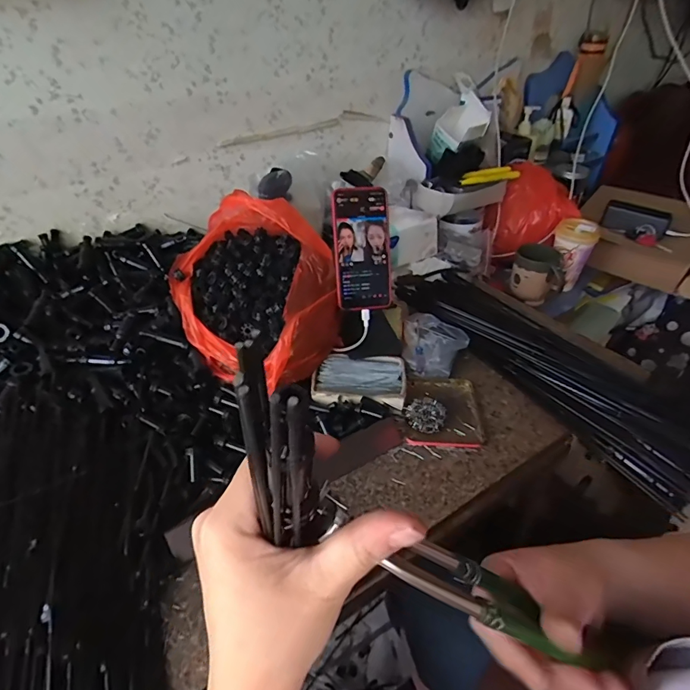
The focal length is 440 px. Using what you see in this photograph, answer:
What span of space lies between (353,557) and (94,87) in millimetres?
761

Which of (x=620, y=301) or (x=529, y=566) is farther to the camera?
(x=620, y=301)

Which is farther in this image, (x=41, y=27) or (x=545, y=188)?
(x=545, y=188)

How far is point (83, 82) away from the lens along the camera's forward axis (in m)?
0.639

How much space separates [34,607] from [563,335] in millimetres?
779

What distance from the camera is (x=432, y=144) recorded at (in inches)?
39.44

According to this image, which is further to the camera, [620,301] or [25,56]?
[620,301]

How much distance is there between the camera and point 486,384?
0.655 meters

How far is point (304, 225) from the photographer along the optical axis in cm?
65.0

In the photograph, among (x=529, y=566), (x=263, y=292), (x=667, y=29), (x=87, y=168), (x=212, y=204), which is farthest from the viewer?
(x=667, y=29)

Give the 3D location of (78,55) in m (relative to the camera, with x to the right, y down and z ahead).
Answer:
(-0.376, -0.409, 0.621)

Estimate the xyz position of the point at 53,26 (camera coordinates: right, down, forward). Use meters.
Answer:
(-0.392, -0.428, 0.590)

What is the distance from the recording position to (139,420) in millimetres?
529

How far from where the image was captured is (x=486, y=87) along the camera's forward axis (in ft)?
3.037

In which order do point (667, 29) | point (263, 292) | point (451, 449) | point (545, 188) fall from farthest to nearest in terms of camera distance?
point (667, 29) > point (545, 188) > point (263, 292) > point (451, 449)

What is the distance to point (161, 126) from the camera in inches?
28.47

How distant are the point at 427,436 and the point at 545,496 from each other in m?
0.882

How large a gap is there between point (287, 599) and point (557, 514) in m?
1.268

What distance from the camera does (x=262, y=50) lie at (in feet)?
2.456

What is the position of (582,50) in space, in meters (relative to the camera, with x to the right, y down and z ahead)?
(0.578, -0.717, 1.070)

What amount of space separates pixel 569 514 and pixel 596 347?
28.37 inches

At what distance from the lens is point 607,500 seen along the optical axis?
1.243 metres

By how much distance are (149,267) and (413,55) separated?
69.3 centimetres
